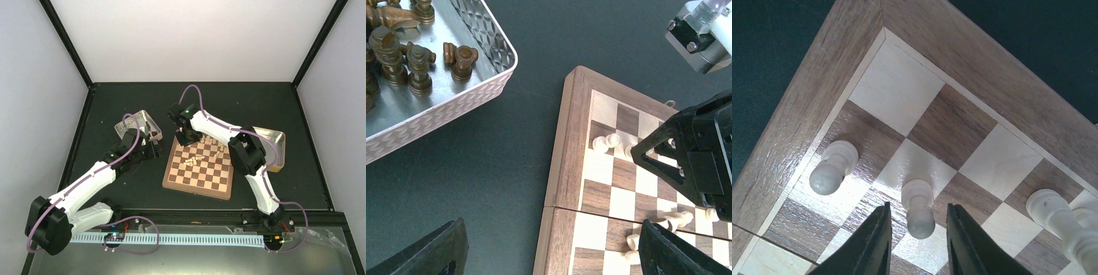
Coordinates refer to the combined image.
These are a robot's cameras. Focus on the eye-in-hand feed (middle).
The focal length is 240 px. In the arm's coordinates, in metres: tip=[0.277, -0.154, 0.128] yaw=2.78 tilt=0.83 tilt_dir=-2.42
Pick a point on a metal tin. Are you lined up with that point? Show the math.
Metal tin: at (477, 87)
Spot straight below the gripper: (488, 224)
Error right in the picture ≈ -0.026 m
Error up in the picture ≈ 0.093 m
Picture right, in the arm's axes = (cos(yaw), sin(yaw)) = (cos(2.78), sin(2.78)) = (-0.935, 0.354)
Picture up, in the arm's axes = (-sin(yaw), cos(yaw)) = (-0.354, -0.935)
Move = error right × picture right + error up × picture up = -0.026 × (-0.935, 0.354) + 0.093 × (-0.354, -0.935) = (-0.009, -0.096) m
New position = tip + move = (0.277, -0.154) + (-0.009, -0.096) = (0.268, -0.250) m
Length of the move = √((-0.009)² + (-0.096)²) = 0.096 m
Lined up (within 0.02 m)? 0.096 ≥ 0.02, so no
